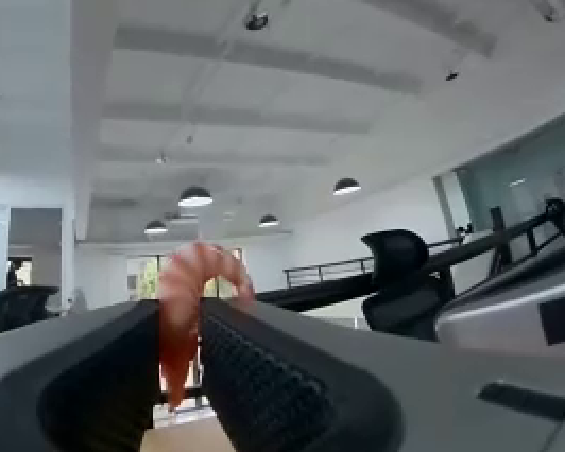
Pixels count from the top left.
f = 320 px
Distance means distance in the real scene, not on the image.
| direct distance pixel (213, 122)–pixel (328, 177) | 11.7 feet |
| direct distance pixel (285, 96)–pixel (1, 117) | 15.3 feet |
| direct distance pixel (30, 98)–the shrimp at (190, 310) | 16.4 feet |
